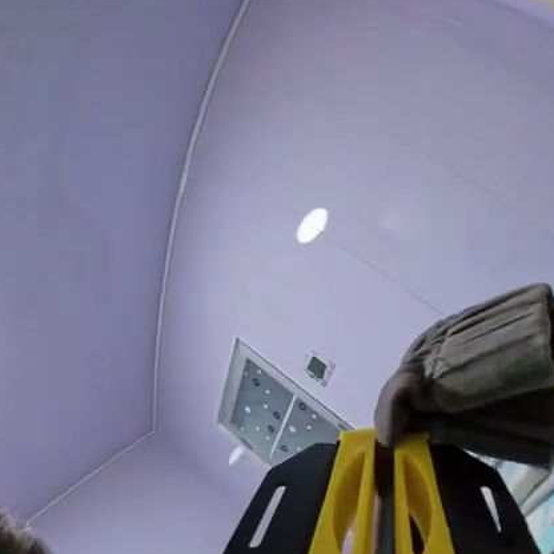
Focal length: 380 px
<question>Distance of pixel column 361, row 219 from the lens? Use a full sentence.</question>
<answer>The scene depth at pixel column 361, row 219 is 2.01 m.</answer>
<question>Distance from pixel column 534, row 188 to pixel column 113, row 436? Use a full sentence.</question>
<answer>The estimated distance from pixel column 534, row 188 to pixel column 113, row 436 is 3.80 m.</answer>
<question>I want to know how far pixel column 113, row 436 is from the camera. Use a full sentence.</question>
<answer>The distance between the camera and pixel column 113, row 436 comes out to 3.36 m.</answer>
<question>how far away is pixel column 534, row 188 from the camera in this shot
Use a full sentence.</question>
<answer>The depth of pixel column 534, row 188 is 1.47 m.</answer>
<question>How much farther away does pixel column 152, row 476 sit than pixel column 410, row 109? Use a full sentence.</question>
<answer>How much farther pixel column 152, row 476 is than pixel column 410, row 109 from the camera: 1.56 m.</answer>
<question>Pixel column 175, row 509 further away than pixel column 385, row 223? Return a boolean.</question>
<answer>true</answer>
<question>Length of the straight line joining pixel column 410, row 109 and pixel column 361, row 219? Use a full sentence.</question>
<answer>Pixel column 410, row 109 and pixel column 361, row 219 are 0.61 m apart.</answer>
